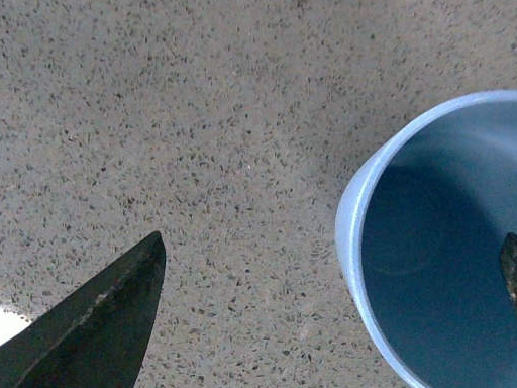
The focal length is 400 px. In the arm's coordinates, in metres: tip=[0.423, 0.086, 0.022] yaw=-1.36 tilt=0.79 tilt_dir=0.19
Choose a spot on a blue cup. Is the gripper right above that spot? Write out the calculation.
Blue cup: pixel (493, 164)
Spot straight below the gripper: (327, 247)
Gap right in the picture ≈ 0.065 m
Gap up in the picture ≈ 0.033 m
Picture right, in the arm's axes = (cos(yaw), sin(yaw)) = (cos(-1.36), sin(-1.36)) = (0.209, -0.978)
Picture up, in the arm's axes = (-sin(yaw), cos(yaw)) = (0.978, 0.209)
Move = gap right · picture right + gap up · picture up = 0.065 · (0.209, -0.978) + 0.033 · (0.978, 0.209) = (0.046, -0.057) m
New position = tip + move = (0.423, 0.086) + (0.046, -0.057) = (0.469, 0.029) m
Length of the move = √(0.046² + (-0.057)²) = 0.073 m
Lined up (within 0.02 m)? 0.073 ≥ 0.02, so no
